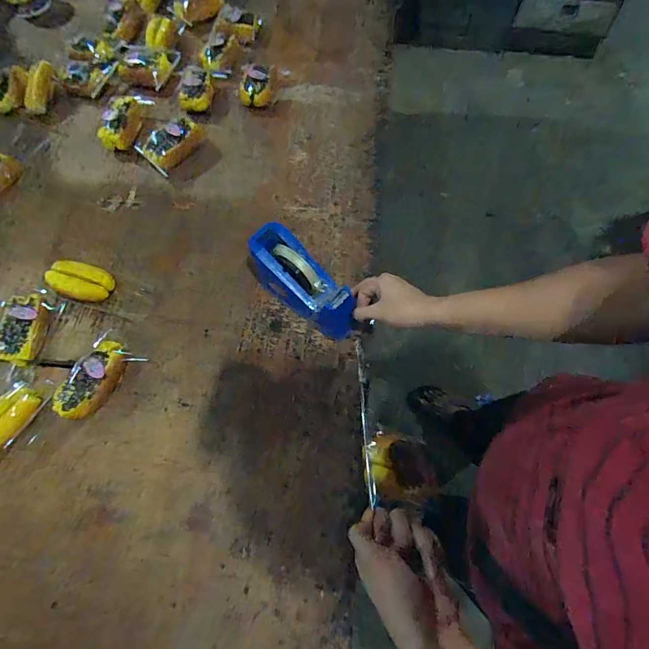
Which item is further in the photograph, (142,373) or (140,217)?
(140,217)

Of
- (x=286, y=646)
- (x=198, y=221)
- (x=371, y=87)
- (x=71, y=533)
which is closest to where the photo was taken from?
(x=286, y=646)

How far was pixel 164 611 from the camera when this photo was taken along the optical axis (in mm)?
503

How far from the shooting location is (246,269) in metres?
0.694

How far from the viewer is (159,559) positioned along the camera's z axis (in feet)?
1.728

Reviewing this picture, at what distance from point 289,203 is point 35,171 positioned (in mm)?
534

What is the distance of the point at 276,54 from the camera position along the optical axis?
89.7 cm

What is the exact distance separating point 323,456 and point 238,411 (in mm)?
150

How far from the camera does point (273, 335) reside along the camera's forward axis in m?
0.650

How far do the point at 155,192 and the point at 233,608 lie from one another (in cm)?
72.8

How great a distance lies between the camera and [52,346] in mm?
651

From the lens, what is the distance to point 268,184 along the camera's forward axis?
0.757m

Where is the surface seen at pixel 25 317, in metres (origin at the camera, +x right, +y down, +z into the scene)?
(-0.506, -0.012, 0.644)

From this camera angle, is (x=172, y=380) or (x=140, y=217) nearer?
(x=172, y=380)

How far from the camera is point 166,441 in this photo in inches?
23.29

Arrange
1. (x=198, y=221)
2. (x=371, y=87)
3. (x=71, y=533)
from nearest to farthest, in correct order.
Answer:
(x=71, y=533)
(x=198, y=221)
(x=371, y=87)

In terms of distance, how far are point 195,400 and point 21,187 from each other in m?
0.591

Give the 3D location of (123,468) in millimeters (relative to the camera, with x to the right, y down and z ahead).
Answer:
(-306, 218, 578)

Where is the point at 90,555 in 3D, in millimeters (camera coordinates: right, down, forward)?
(-329, 323, 533)

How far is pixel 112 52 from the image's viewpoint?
881 mm

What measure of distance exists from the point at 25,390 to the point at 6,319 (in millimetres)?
128

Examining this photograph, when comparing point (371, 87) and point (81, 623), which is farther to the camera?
point (371, 87)

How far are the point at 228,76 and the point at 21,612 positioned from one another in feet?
3.344
